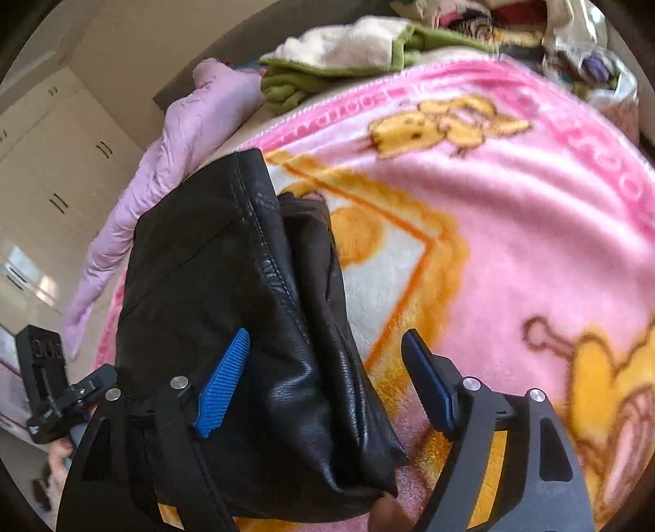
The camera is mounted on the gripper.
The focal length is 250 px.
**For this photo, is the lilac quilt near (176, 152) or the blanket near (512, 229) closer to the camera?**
The nearer one is the blanket.

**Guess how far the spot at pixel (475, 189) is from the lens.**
16.8 cm from the camera.

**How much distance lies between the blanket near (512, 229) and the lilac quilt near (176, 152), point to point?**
approx 95.9 cm

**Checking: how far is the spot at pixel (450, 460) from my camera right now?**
Its depth is about 4.2 cm.

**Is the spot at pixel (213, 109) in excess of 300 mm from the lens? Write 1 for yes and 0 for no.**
1

